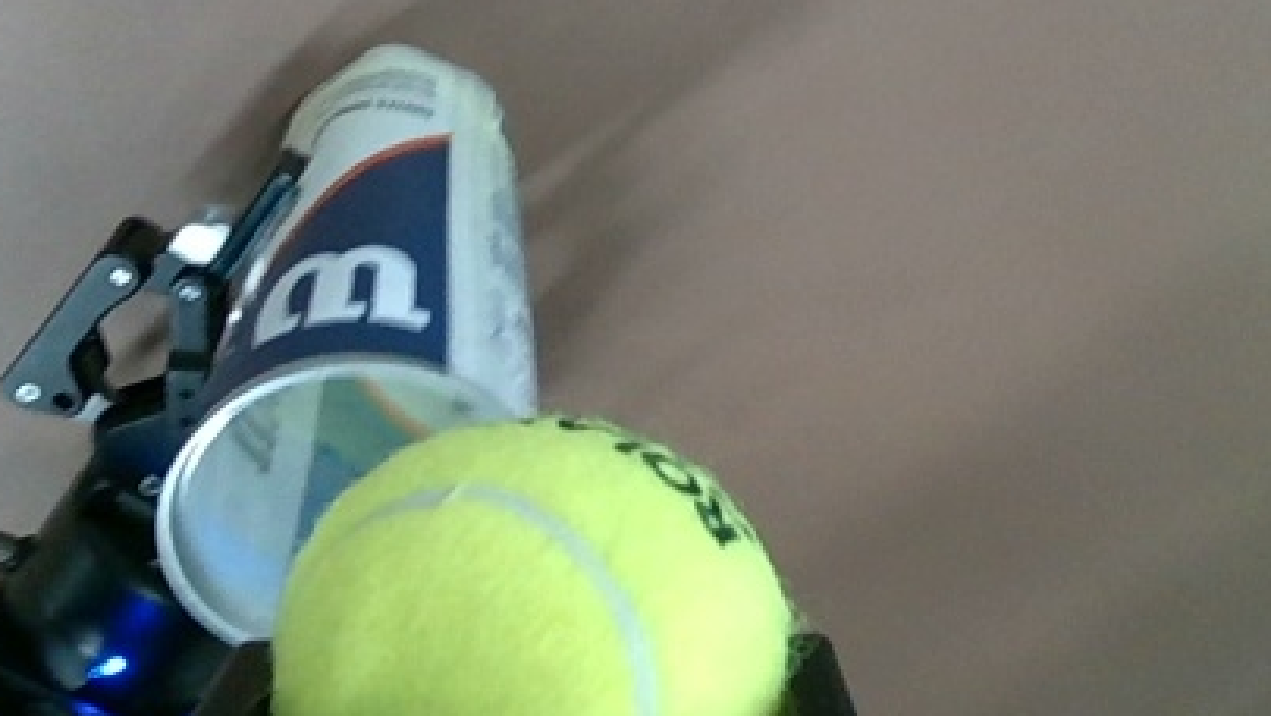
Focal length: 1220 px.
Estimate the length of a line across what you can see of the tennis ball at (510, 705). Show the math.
True span ≈ 5.5 cm
Edge pixels: (274, 705), (779, 705)
Apparent span = 779 − 274 = 505 px
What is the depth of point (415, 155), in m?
0.33
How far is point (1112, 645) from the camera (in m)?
0.61
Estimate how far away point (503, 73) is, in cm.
41.7
